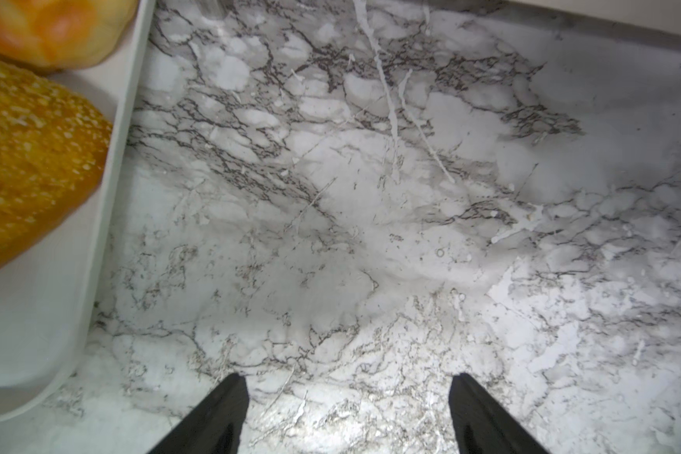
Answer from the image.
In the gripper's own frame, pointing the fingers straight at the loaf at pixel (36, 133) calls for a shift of 13 cm to the left and 7 cm up.
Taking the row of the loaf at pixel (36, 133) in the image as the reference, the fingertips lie below it.
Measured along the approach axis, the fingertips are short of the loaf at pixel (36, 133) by 5 cm.
